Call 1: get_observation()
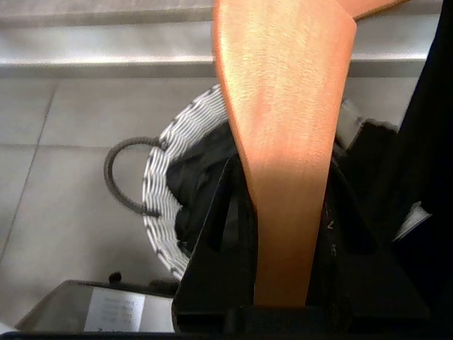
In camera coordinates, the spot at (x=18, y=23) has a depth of 80.8 cm.
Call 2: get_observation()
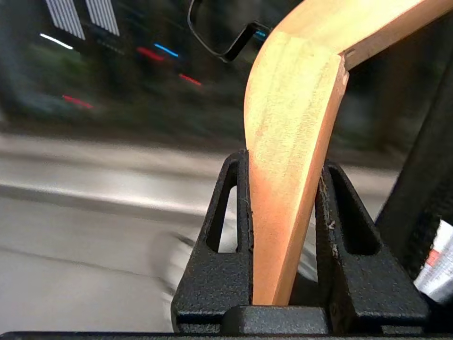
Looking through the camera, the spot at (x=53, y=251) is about 119.2 cm away.
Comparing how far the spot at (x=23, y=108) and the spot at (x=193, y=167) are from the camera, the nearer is the spot at (x=193, y=167).
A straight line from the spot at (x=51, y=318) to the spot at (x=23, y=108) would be 80.9 cm long.
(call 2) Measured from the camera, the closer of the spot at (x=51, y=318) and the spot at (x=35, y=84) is the spot at (x=51, y=318).
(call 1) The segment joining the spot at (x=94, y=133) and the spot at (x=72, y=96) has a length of 17.2 cm.
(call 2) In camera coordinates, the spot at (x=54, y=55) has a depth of 107.1 cm.
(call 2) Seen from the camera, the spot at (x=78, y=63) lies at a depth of 106.2 cm.
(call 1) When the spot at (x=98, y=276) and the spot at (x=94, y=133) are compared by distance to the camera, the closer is the spot at (x=98, y=276).
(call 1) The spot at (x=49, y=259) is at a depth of 88.8 cm.
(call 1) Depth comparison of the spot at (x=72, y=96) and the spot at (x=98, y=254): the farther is the spot at (x=72, y=96).
